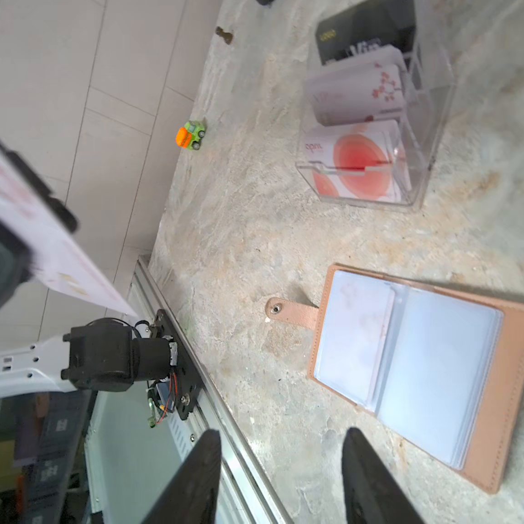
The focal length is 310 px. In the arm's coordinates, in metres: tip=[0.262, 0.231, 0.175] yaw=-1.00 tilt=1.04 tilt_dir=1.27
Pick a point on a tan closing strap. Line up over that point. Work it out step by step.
Tan closing strap: pixel (296, 313)
Spot straight below the gripper: (458, 398)
Gap right in the image ≈ -0.149 m
Gap up in the image ≈ 0.061 m
Image right, in the arm's axes = (cos(yaw), sin(yaw)) = (cos(-1.00), sin(-1.00)) = (0.540, -0.841)
Image up, in the arm's axes = (-sin(yaw), cos(yaw)) = (0.841, 0.540)
Move = gap right · image right + gap up · image up = -0.149 · (0.540, -0.841) + 0.061 · (0.841, 0.540) = (-0.029, 0.158) m
New position = tip + move = (0.262, 0.231) + (-0.029, 0.158) = (0.233, 0.389) m
Distance to move = √((-0.029)² + 0.158²) = 0.161 m
Lined up already (within 0.02 m)? 0.161 ≥ 0.02, so no
